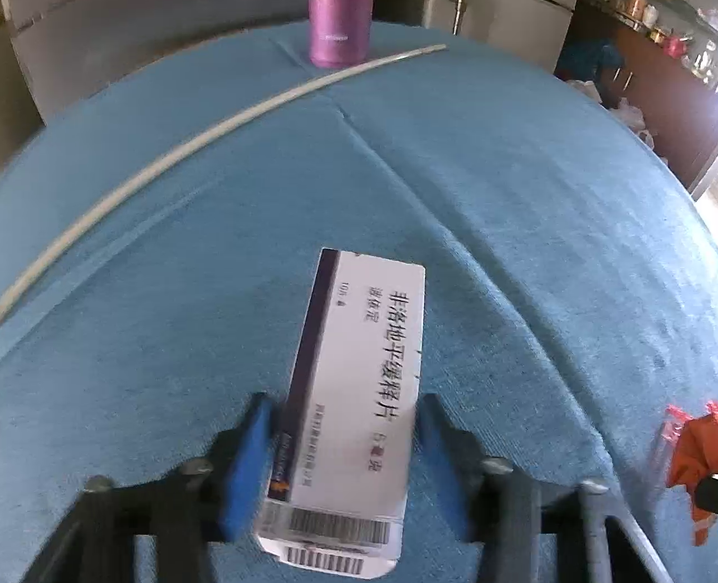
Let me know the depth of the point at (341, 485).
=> 0.094 meters
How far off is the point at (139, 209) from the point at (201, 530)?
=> 0.187 meters
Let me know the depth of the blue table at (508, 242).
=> 0.177 meters
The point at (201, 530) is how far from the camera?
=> 0.052 meters
